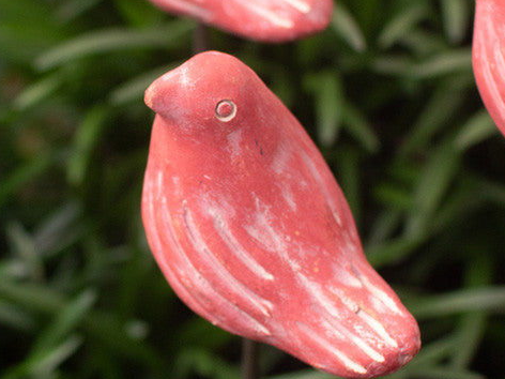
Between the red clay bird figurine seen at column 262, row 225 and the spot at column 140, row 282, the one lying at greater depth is the spot at column 140, row 282.
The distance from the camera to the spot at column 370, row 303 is 0.39 metres.
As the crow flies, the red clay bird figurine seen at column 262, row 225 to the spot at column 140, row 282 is 0.22 metres.
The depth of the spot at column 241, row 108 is 0.39 metres.
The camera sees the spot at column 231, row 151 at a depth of 0.40 metres.
